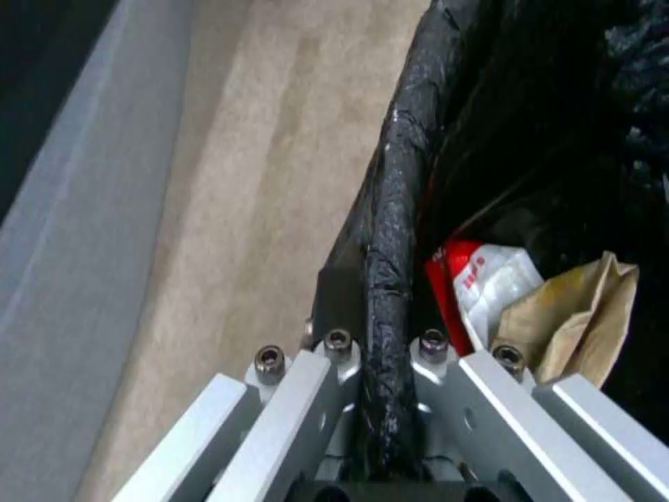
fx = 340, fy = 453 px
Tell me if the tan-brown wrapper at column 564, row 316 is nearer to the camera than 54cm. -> yes
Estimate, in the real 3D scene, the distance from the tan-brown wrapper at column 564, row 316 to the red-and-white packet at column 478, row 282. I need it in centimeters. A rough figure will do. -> 6
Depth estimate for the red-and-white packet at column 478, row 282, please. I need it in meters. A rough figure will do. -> 0.26
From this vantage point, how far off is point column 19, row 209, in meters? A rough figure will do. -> 0.34
